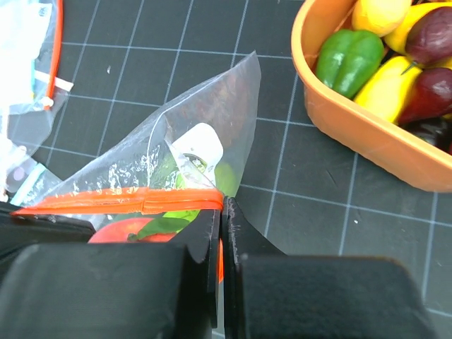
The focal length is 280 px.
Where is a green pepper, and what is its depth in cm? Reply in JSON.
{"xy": [350, 56], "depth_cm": 32.7}
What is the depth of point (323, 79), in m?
0.343
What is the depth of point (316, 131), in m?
0.412
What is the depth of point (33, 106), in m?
0.540
